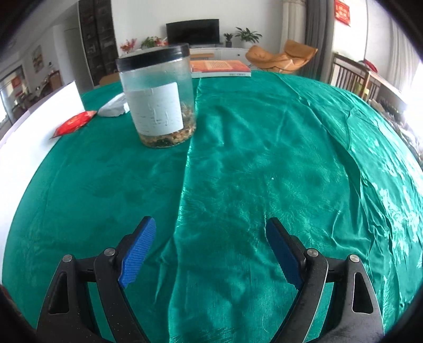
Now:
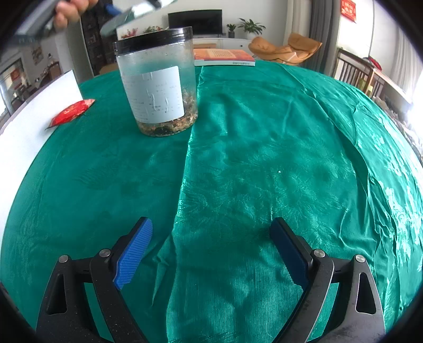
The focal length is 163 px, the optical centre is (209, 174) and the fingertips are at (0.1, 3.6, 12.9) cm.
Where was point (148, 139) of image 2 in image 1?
[150, 151]
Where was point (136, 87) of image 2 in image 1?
[138, 102]
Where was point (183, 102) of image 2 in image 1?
[182, 116]
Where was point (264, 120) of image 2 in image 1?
[259, 130]
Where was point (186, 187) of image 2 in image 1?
[185, 194]
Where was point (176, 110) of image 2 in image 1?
[175, 123]
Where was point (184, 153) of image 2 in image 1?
[184, 164]
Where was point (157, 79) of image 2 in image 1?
[158, 94]
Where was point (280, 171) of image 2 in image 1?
[274, 178]
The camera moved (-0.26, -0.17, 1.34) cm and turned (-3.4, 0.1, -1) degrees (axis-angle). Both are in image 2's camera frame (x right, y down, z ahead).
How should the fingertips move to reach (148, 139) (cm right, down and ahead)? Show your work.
Same point in image 1: (150, 151)
Lens distortion: small
Without the rotation = (150, 151) rotated by (3.4, -0.1, 1) degrees = (150, 140)
Parallax in x = 150 - 148 = 2 px, too small to triangulate
Depth ≈ 19.1 cm
Right of the camera ≈ -7.6 cm
Down from the camera ≈ -4.3 cm
From the fingertips = (right, down, depth) - fingertips = (-7.6, -4.3, 19.1) - (0.1, 3.6, 12.9) = (-7.7, -7.9, 6.2) cm
Between the fingers? no
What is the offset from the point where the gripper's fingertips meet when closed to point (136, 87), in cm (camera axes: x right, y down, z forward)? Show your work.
Same point in image 1: (138, 102)
Lens distortion: too large to triangulate
Depth ≈ 13.9 cm
Right of the camera ≈ -7.6 cm
Down from the camera ≈ -9.0 cm
From the fingertips = (right, down, depth) - fingertips = (-7.6, -9.0, 13.9) - (0.1, 3.6, 12.9) = (-7.7, -12.6, 1.0) cm
Between the fingers? no
